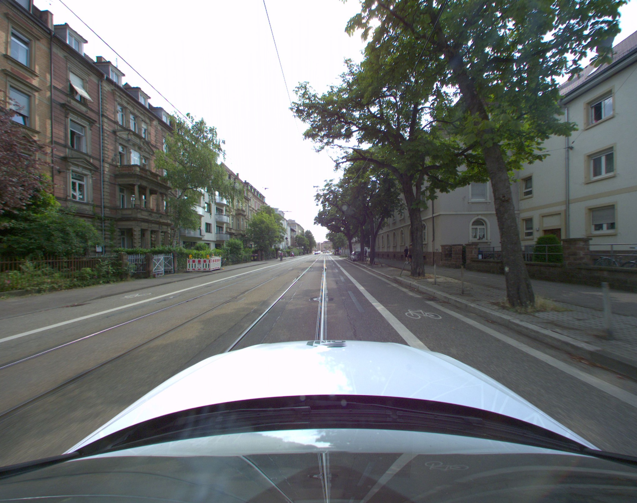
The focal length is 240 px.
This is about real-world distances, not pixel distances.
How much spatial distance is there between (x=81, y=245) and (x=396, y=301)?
16285 millimetres

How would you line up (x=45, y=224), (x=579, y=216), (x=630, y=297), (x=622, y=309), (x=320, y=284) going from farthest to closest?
(x=579, y=216) > (x=45, y=224) > (x=320, y=284) > (x=630, y=297) > (x=622, y=309)

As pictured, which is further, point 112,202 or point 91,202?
point 112,202

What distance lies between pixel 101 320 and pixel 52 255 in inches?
430

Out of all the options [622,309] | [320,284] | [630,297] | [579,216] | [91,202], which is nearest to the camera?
[622,309]

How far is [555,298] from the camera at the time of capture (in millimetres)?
6473

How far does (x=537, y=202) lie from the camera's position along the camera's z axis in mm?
16662

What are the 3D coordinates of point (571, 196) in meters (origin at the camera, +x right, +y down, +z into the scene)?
(14.97, -3.17, 14.34)

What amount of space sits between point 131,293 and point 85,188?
43.8 ft

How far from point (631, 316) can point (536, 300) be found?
139 cm

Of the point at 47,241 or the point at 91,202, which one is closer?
the point at 47,241

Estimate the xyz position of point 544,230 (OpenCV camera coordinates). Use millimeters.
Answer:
(15026, -1316, 16188)

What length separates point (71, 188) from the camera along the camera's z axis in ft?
52.9

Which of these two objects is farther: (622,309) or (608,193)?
(608,193)

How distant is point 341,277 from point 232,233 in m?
34.7

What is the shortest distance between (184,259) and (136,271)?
165 inches

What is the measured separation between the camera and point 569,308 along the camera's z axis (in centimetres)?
546

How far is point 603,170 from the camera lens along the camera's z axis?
12872 mm

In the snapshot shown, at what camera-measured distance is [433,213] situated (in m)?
19.3

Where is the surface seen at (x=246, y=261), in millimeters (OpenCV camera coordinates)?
(-10919, 1589, 34085)

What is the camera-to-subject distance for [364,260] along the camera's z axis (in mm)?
31476

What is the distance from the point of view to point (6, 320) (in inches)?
238

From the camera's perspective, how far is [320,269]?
19427 millimetres
